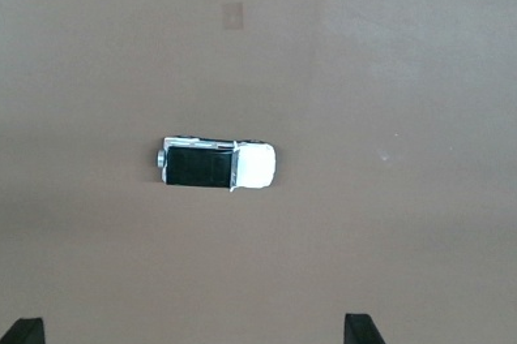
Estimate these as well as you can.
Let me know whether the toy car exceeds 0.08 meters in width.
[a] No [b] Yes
[a]
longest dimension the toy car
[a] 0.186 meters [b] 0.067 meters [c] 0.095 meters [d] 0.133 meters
[d]
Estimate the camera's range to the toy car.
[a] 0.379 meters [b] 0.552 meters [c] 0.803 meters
[b]
